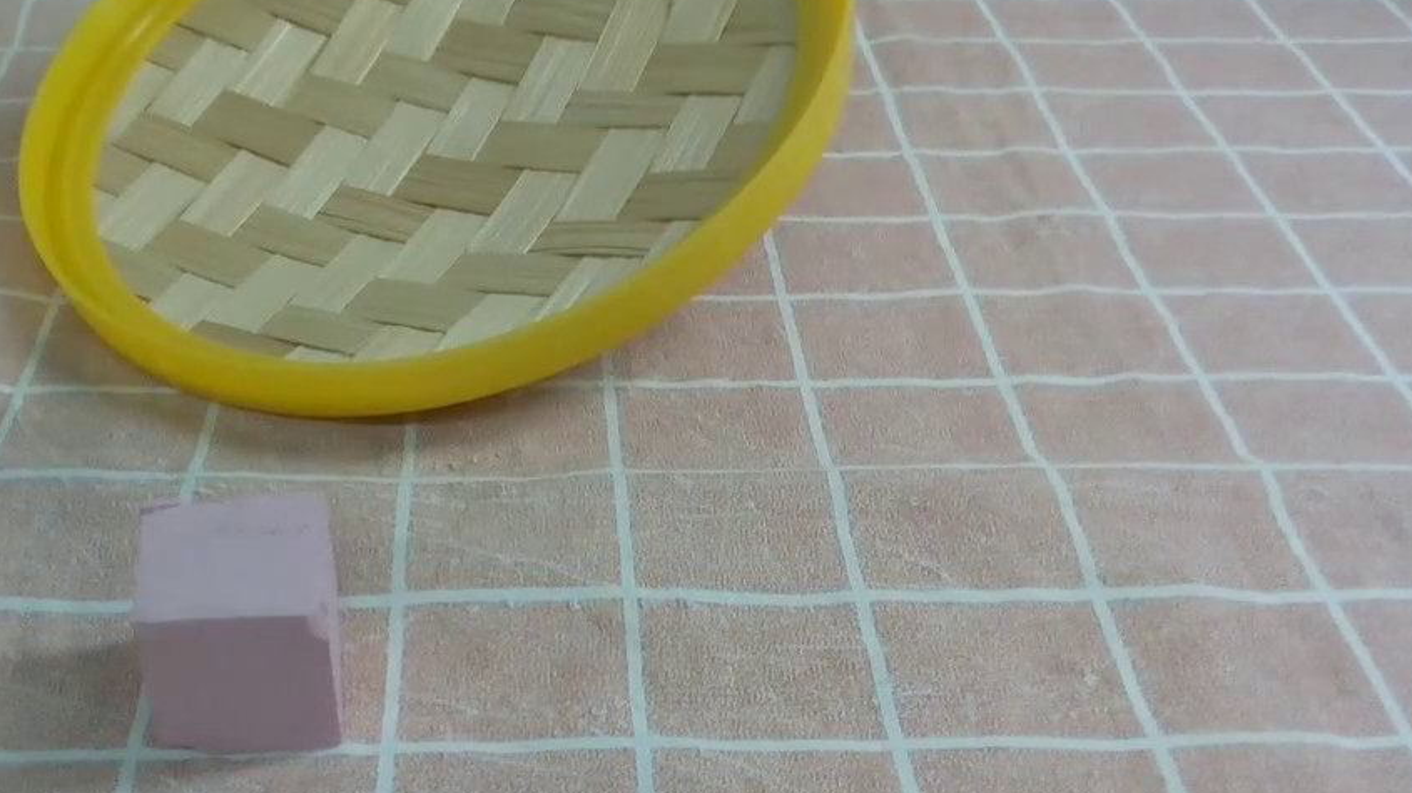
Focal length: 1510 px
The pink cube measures 3.4 cm across.
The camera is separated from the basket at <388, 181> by 41.6 cm.
